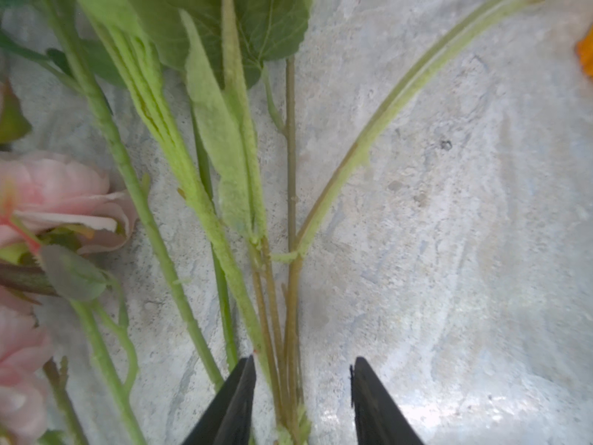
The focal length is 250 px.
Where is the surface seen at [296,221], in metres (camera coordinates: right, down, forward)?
(0.000, 0.000, 0.126)

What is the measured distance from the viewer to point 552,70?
0.110 meters

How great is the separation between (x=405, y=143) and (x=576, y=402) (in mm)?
134

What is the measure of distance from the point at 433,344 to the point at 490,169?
8.1 centimetres

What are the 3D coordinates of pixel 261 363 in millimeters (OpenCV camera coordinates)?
(-17, 67, 124)

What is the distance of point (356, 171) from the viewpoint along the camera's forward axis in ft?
0.400

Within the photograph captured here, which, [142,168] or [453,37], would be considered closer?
[453,37]

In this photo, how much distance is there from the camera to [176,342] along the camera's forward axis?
0.442 ft

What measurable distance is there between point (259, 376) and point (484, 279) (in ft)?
0.390

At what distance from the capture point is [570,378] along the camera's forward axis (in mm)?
108

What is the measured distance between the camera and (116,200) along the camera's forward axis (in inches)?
4.95

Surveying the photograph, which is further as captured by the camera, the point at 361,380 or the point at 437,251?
the point at 437,251

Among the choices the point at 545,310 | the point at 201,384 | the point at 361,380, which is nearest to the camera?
the point at 361,380

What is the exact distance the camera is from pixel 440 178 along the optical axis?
0.116m

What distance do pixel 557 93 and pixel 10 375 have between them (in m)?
0.246

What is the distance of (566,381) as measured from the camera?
10.8 centimetres

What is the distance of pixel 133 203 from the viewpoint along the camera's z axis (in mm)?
135

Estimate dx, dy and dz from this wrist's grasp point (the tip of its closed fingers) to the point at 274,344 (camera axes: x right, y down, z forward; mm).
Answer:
(-13, 4, 31)

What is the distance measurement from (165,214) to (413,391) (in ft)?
0.498

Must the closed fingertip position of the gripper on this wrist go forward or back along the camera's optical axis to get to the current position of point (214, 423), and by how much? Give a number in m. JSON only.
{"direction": "back", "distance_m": 0.030}

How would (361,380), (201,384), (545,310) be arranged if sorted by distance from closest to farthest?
(361,380), (545,310), (201,384)

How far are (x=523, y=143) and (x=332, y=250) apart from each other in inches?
3.86

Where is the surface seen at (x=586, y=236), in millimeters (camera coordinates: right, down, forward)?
(129, 6, 107)

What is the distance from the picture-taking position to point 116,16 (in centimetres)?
9.0

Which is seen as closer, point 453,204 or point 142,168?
point 453,204

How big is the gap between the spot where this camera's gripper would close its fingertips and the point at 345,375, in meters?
0.042

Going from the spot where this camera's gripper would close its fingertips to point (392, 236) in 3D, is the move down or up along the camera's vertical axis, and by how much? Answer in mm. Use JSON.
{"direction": "up", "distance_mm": 47}
